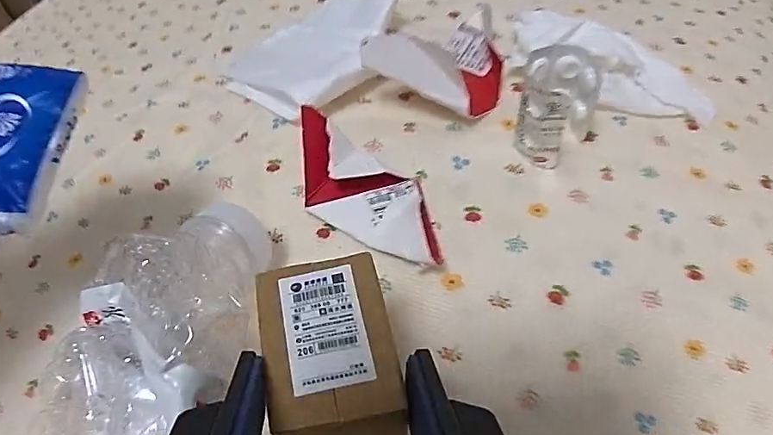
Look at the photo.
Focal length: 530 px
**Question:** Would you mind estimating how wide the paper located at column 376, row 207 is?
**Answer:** 0.03 meters

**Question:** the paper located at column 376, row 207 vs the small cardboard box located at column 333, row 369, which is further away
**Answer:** the paper

